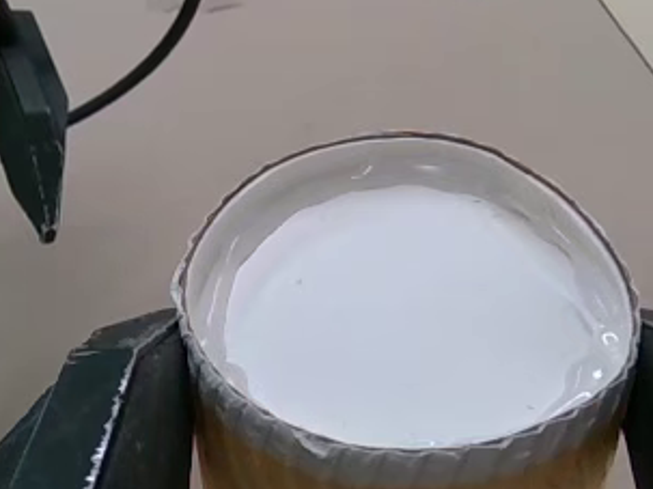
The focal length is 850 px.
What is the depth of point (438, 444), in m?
0.08
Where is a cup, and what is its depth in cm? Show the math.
Position in the image: (410, 322)
Endpoints: (199, 424), (619, 418)
Span in pixels = sqrt((619 - 199)^2 + (424 - 418)^2) = 420 px
Actual span: about 4.8 cm
Distance from the camera = focal length * actual span / span in pixels = 850 * 4.8 / 420 = 9.7 cm
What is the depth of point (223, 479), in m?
0.10
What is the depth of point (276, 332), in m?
0.10
